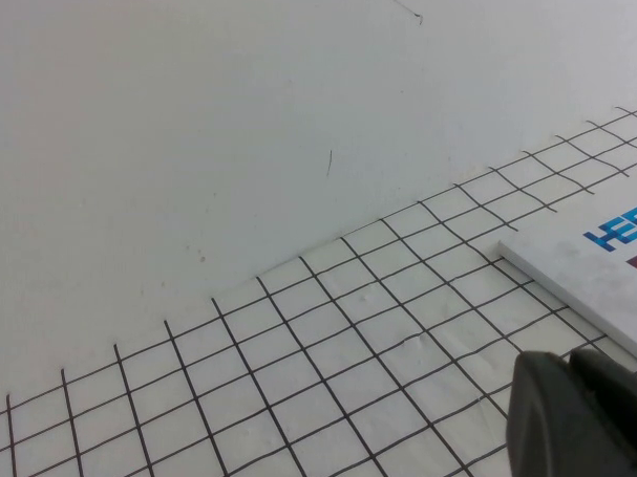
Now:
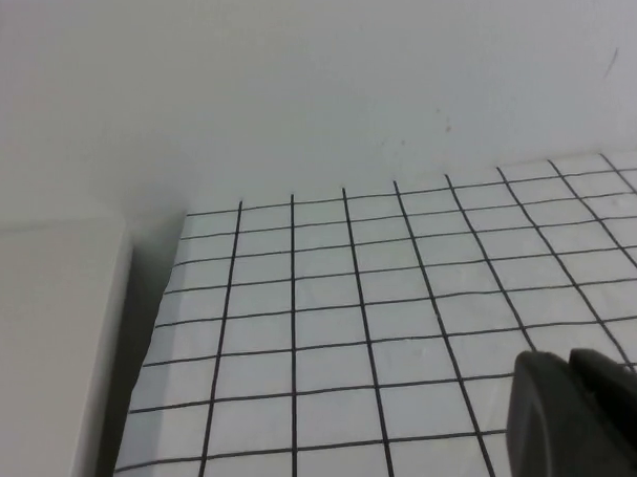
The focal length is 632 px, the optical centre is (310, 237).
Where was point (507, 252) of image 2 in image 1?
[284, 390]
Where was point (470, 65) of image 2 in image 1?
[202, 209]
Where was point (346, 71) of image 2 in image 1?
[78, 250]
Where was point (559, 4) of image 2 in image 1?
[266, 139]
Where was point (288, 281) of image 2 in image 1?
out of view
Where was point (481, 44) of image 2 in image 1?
[206, 189]
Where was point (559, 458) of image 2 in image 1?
on the gripper
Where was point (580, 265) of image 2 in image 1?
[348, 389]
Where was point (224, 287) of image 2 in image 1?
out of view
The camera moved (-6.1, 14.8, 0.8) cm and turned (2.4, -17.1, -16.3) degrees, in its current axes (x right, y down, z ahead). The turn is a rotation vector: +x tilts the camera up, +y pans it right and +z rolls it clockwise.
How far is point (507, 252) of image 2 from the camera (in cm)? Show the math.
In image 1: (284, 390)
Lens distortion: small
Without the rotation = (284, 390) rotated by (-2.4, 17.1, 16.3) degrees = (426, 435)
Shift in y = 435 - 252 = 183 px
Pixels from centre = 435 - 237 = 198 px
Depth = (focal length × move down - pixels from centre × move ahead) / shift = (632 × 14.8 - 198 × 0.8) / 183 = (9353.6 - 158.4) / 183 = 9195.2 / 183 = 50.2 cm
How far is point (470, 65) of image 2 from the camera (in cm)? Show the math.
In image 1: (202, 209)
Lens distortion: small
Without the rotation = (202, 209) rotated by (-2.4, 17.1, 16.3) degrees = (398, 233)
Shift in y = 233 - 65 = 168 px
Pixels from centre = 233 - 237 = -4 px
Depth = (focal length × move down - pixels from centre × move ahead) / shift = (632 × 14.8 - (-4) × 0.8) / 168 = (9353.6 - (-3.2)) / 168 = 9356.8 / 168 = 55.7 cm
